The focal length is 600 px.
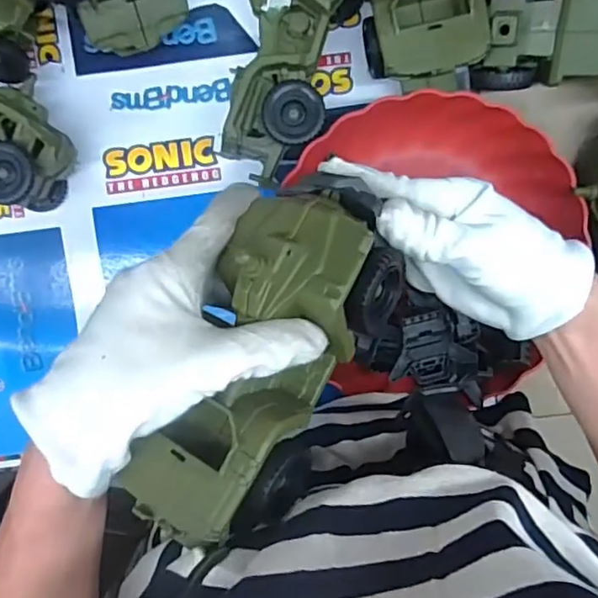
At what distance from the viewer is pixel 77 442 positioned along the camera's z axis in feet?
0.847

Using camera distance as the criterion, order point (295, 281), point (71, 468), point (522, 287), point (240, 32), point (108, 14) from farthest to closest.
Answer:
point (240, 32) → point (108, 14) → point (522, 287) → point (295, 281) → point (71, 468)

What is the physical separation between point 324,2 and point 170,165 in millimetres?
175

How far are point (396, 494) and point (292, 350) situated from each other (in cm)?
9.0

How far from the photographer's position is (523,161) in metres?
0.492

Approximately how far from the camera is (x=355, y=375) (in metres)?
0.506

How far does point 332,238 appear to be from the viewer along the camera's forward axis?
0.966 feet

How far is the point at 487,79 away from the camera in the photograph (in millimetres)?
471

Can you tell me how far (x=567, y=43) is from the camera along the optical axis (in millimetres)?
445

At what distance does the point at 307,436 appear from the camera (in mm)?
382

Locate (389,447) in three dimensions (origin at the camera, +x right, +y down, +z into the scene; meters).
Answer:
(0.057, 0.094, 0.375)

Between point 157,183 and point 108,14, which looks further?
point 157,183

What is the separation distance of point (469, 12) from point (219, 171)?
0.222 metres

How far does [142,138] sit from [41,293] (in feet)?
0.524

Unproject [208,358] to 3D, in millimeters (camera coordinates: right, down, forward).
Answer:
(-42, 28, 270)

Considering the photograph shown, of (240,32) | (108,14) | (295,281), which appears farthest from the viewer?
(240,32)

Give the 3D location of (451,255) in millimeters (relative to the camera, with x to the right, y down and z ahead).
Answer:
(78, -22, 315)

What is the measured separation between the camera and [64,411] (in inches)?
10.16

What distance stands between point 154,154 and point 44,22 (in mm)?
133

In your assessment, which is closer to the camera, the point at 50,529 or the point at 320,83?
the point at 50,529

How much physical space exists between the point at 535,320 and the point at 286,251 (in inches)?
5.62

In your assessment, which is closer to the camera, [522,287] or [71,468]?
[71,468]

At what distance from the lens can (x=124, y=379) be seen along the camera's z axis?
0.869 feet
